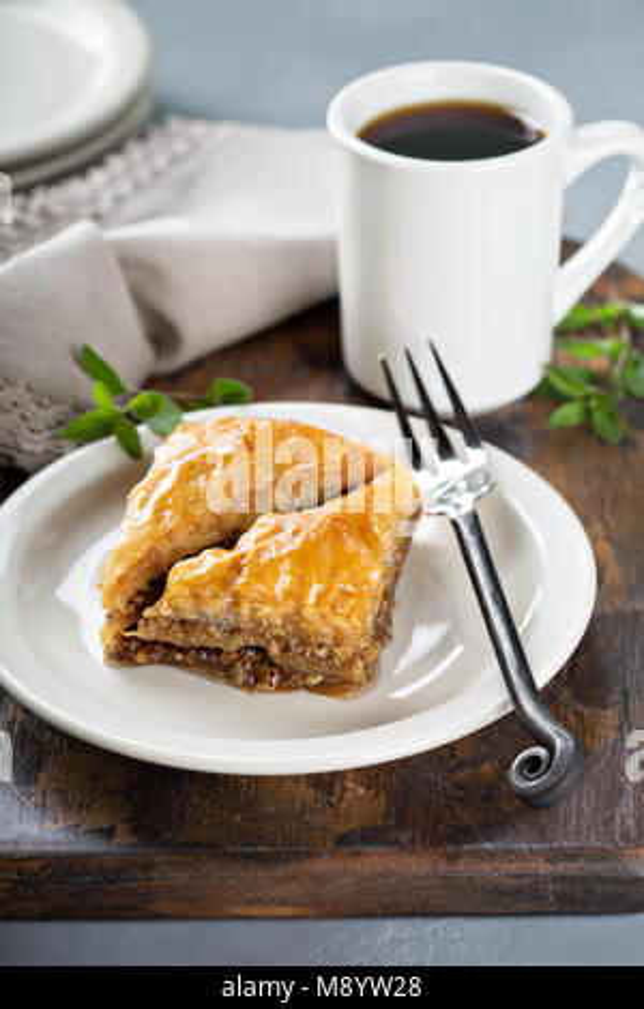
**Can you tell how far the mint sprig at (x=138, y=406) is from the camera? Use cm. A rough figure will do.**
69

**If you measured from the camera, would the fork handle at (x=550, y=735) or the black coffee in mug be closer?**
fork handle

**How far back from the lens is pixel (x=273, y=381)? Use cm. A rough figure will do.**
75

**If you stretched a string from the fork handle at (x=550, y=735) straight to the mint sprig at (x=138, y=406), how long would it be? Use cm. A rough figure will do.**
20

